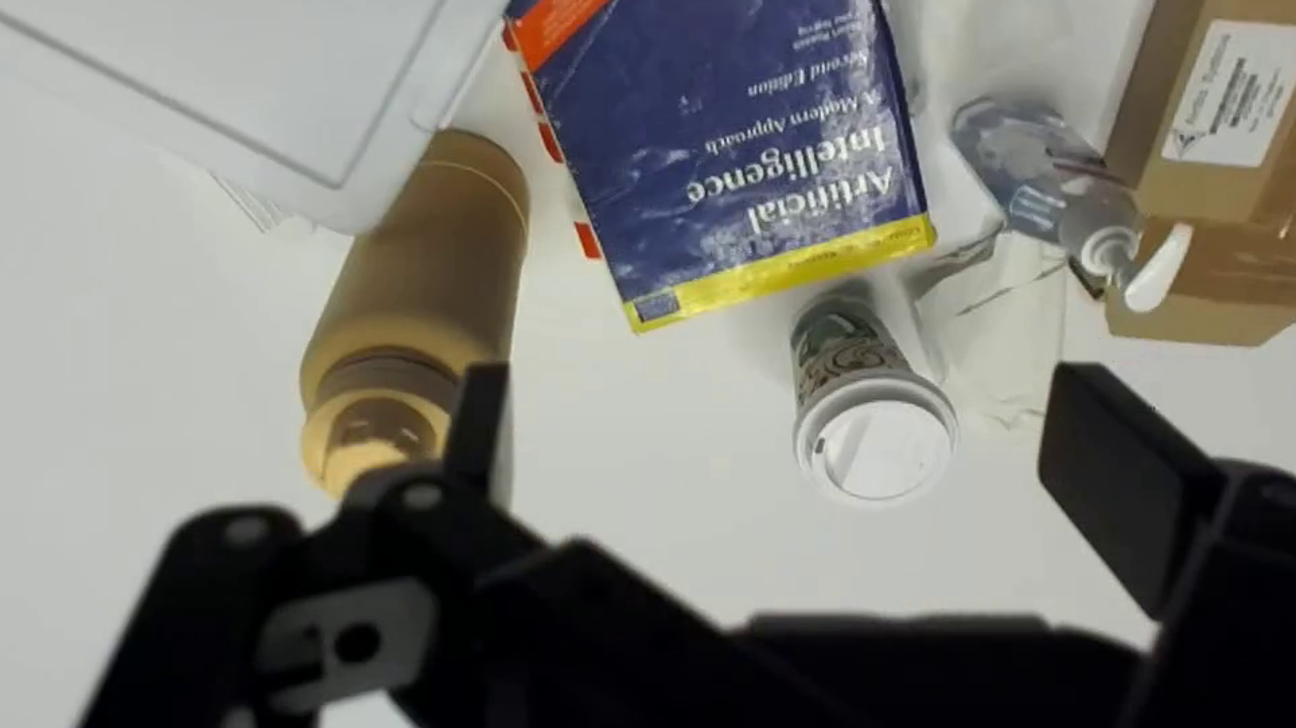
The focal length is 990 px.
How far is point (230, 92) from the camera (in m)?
0.442
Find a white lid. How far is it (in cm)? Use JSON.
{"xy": [878, 428], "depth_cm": 53.7}
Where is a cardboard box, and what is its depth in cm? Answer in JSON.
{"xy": [1284, 71], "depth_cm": 51.0}
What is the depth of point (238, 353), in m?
0.666
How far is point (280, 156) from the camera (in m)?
0.455
